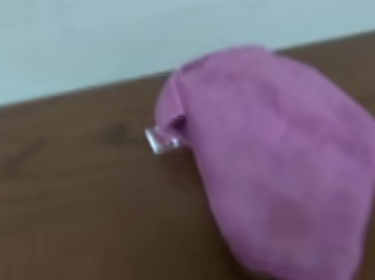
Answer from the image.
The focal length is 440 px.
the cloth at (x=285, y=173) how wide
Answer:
Approx. 0.186 m
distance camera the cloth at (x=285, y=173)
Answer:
Approx. 0.342 m
